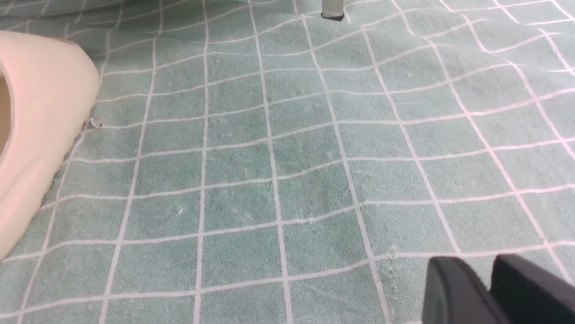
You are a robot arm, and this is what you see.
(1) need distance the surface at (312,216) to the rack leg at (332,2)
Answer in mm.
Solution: 280 millimeters
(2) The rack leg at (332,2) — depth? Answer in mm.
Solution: 502 millimeters
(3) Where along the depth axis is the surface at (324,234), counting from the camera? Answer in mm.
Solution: 295 millimeters
